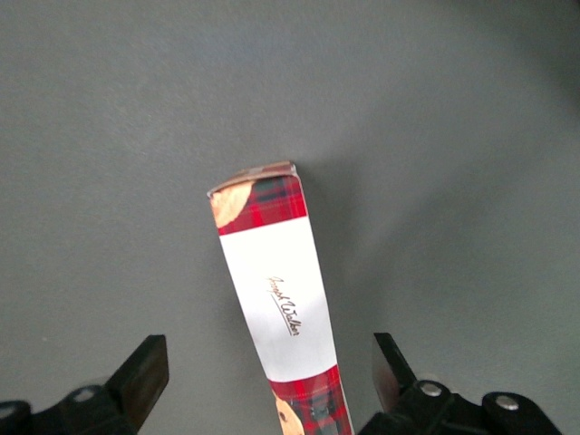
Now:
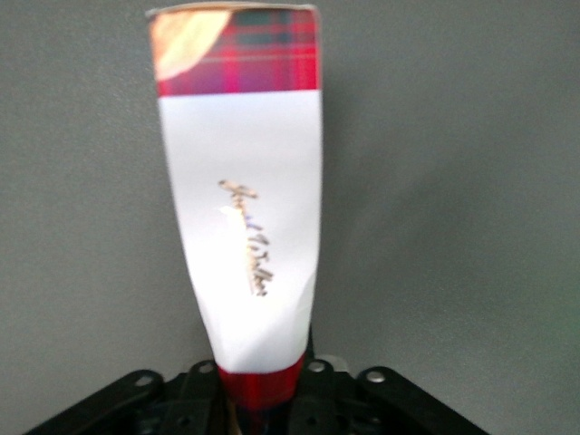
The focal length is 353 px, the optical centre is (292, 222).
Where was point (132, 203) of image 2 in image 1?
[207, 265]
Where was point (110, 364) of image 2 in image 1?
[188, 380]
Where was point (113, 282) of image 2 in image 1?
[193, 320]
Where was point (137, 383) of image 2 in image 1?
on the gripper
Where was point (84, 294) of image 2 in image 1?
[173, 329]
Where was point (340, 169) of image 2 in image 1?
[354, 239]
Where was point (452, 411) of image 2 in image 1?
on the gripper
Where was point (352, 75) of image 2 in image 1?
[360, 175]
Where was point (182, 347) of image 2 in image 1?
[241, 368]
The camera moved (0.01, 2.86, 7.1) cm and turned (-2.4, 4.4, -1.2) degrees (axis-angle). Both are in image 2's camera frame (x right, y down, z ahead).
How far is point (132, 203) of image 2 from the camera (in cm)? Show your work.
In image 1: (207, 265)
Lens distortion: small
Without the rotation = (207, 265) rotated by (2.4, -4.4, 1.2) degrees = (177, 249)
Parallax in y = 249 − 203 = 46 px
Pixels from centre = 249 − 222 = 27 px
Depth = (focal length × move down − pixels from centre × move ahead) / parallax = (353 × 2.86 − 27 × 7.1) / 46 = (1009.58 − 191.7) / 46 = 817.88 / 46 = 17.8 cm
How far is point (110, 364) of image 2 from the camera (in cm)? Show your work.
In image 1: (188, 380)
Lens distortion: small
Without the rotation = (188, 380) rotated by (2.4, -4.4, 1.2) degrees = (157, 364)
Parallax in x = 157 − 110 = 47 px
Pixels from centre = 157 − 292 = -135 px
Depth = (focal length × move right − pixels from centre × move ahead) / parallax = (353 × 0.01 − (-135) × 7.1) / 47 = (3.53 − (-958.5)) / 47 = 962.03 / 47 = 20.5 cm
